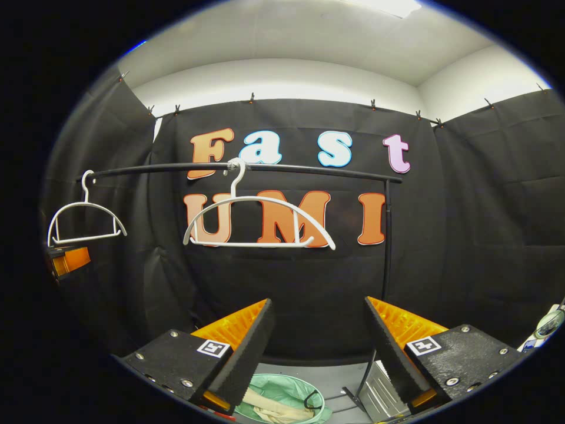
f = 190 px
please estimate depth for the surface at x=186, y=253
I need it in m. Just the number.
1.045
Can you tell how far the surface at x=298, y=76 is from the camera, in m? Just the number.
1.129
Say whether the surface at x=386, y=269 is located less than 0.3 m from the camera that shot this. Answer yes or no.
No.
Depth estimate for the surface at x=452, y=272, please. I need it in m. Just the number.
0.766
